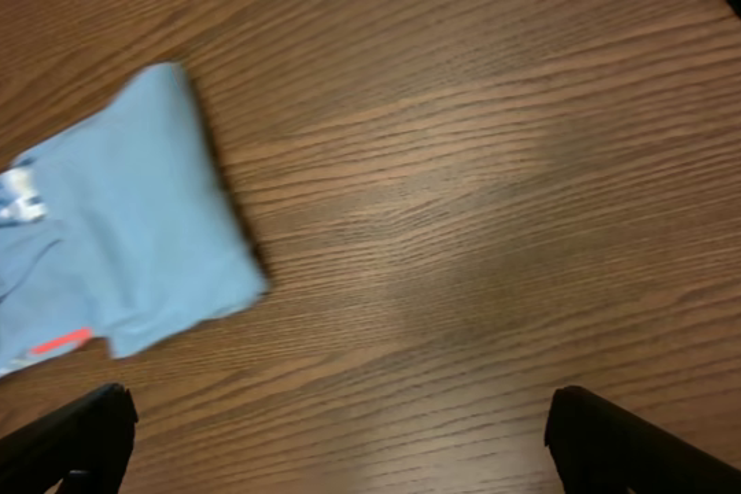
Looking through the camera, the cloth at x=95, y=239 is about 334 millimetres away.
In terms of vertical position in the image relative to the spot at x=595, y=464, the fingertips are further up.
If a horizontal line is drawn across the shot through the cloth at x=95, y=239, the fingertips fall below it.
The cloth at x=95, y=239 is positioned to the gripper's left.
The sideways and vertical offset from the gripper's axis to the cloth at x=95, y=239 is 187 millimetres left and 64 millimetres down.
